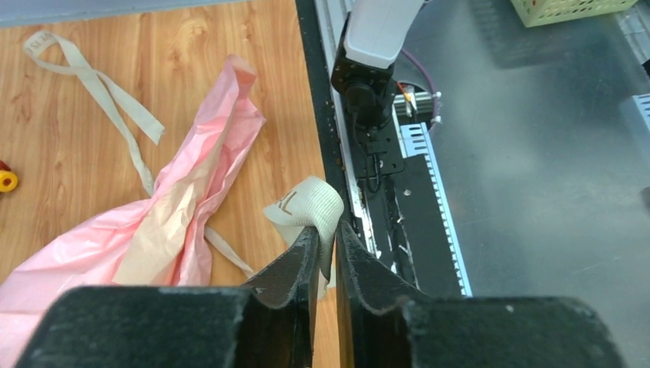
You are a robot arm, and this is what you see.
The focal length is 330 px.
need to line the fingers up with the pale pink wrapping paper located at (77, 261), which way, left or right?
Left, judging by the image.

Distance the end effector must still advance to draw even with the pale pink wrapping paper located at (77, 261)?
3.3 in or so.

